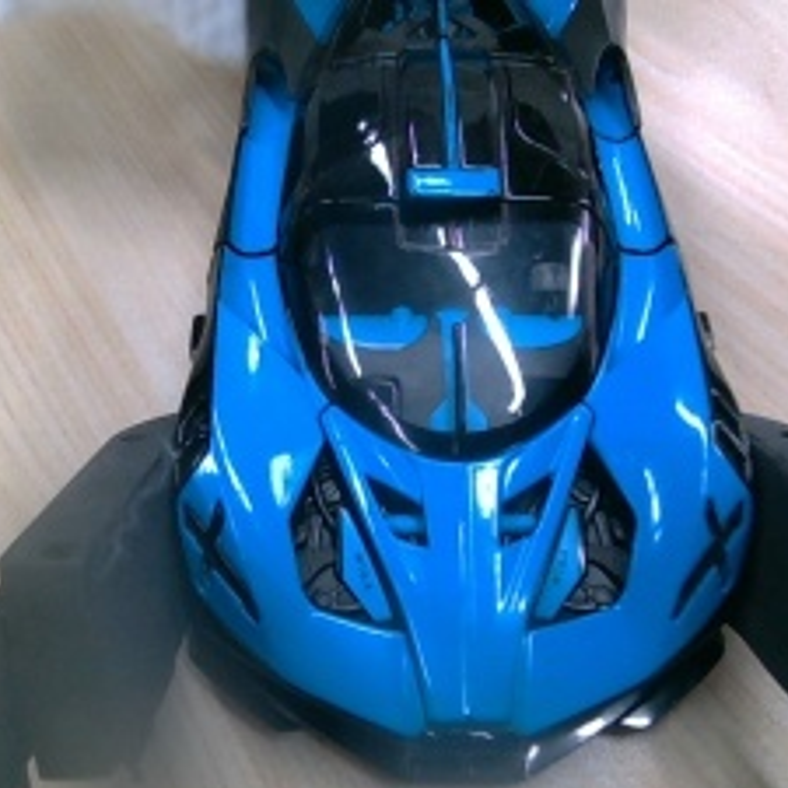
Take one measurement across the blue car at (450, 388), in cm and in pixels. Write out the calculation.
Actual size ~ 5.9 cm
Opposite edges: (187, 388), (726, 388)
Size in pixels = 726 - 187 = 539 px
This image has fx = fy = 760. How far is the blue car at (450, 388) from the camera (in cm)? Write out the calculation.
Distance = focal length * actual size / size in pixels = 760 * 5.9 / 539 = 8.3 cm
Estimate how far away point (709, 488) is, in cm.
7.6
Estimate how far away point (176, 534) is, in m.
0.08
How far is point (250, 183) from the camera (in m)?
0.10
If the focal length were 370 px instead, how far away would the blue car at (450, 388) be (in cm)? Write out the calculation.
Distance = focal length * actual size / size in pixels = 370 * 5.9 / 539 = 4.1 cm
